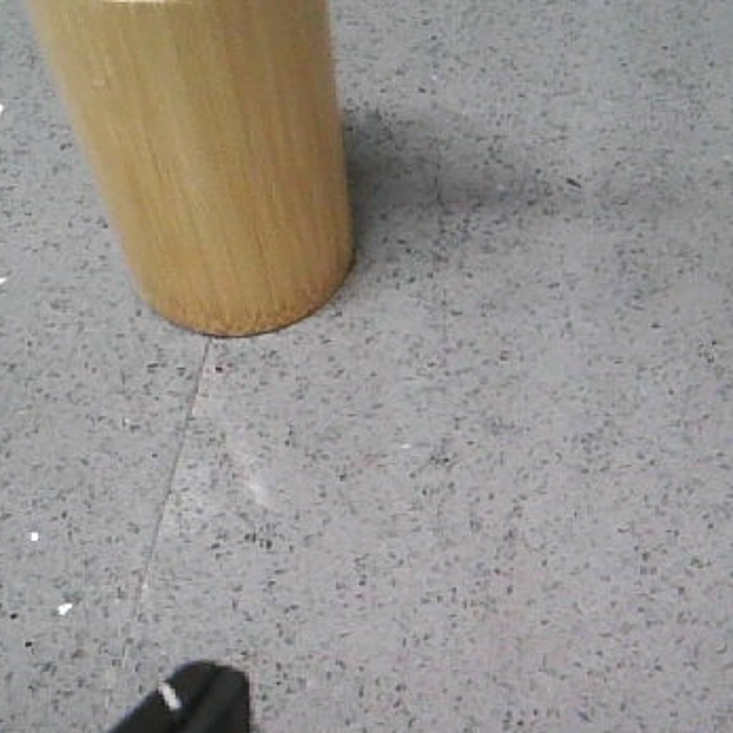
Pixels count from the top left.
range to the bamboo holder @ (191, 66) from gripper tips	8.3 inches
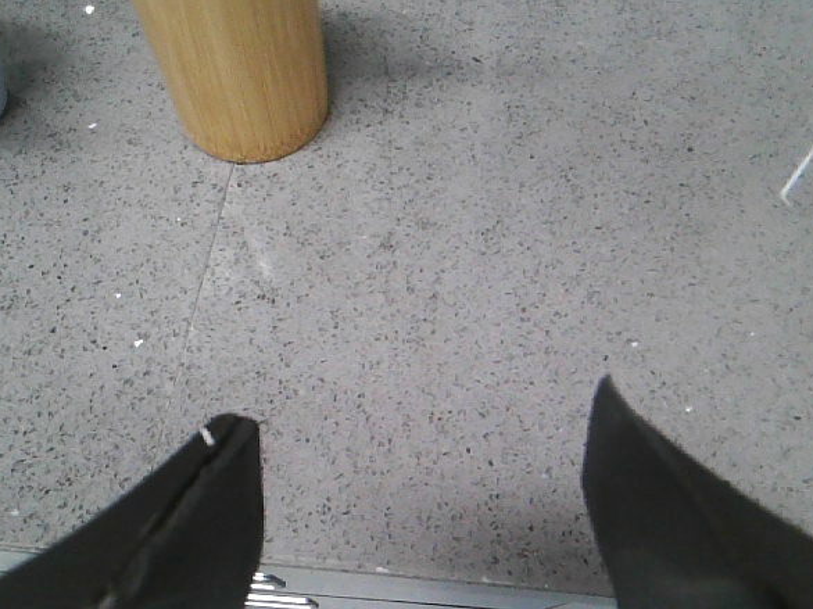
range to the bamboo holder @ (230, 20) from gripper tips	8.6 inches
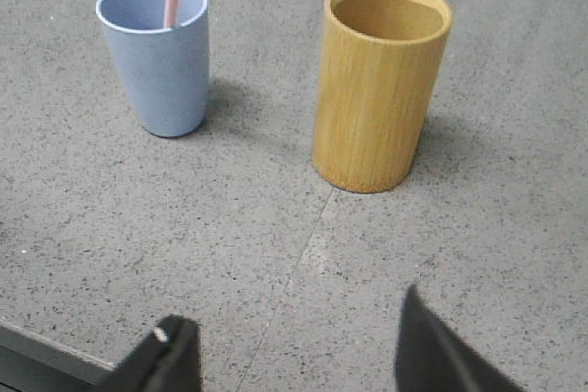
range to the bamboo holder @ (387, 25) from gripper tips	13.1 inches
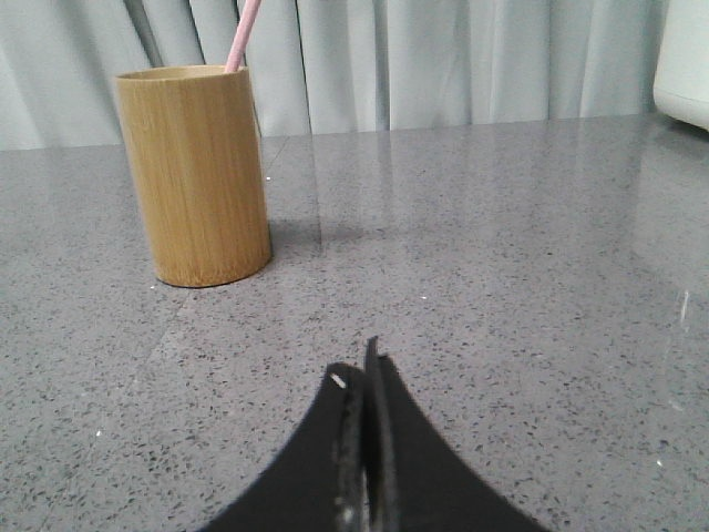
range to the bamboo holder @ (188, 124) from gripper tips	9.5 inches
